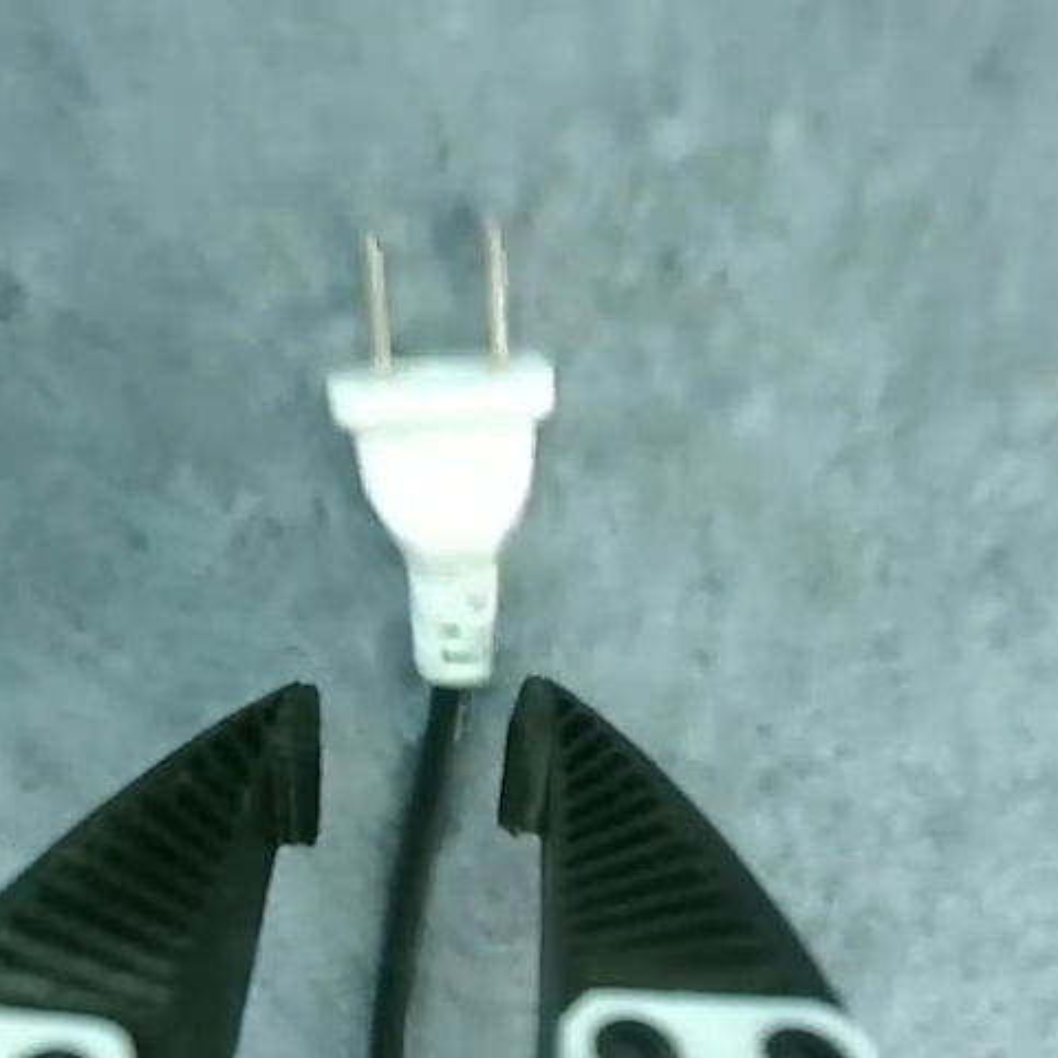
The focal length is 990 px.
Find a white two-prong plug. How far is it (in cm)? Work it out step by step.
Pixel: (444, 424)
Opposite edges: (361, 482), (539, 422)
Size in pixels = √((539 − 361)² + (482 − 422)²) = 188 px
Physical size ≈ 2.1 cm
Depth = focal length × physical size / size in pixels = 990 × 2.1 / 188 = 11.1 cm
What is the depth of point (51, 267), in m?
0.111
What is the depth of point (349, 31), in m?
0.101
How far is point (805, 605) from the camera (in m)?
0.124
